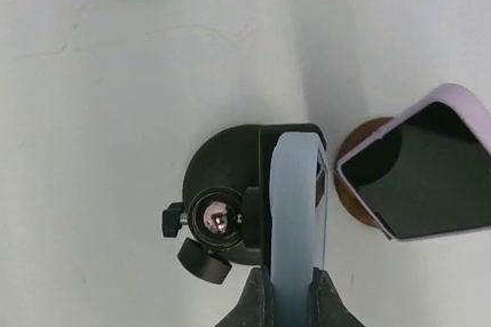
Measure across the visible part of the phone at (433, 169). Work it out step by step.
Real size ≈ 7.4 cm
Opposite edges: (393, 117), (478, 229)
Size in pixels = √((478 − 393)² + (229 − 117)²) = 141 px
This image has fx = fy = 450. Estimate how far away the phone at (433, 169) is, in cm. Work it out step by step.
Distance from the camera = focal length × real size ÷ size in pixels = 450 × 7.4 ÷ 141 = 23.6 cm
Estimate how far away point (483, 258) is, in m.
0.393
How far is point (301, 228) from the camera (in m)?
0.127
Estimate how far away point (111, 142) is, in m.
0.358
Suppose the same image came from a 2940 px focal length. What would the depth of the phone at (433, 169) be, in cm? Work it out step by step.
Distance from the camera = focal length × real size ÷ size in pixels = 2940 × 7.4 ÷ 141 = 154.3 cm
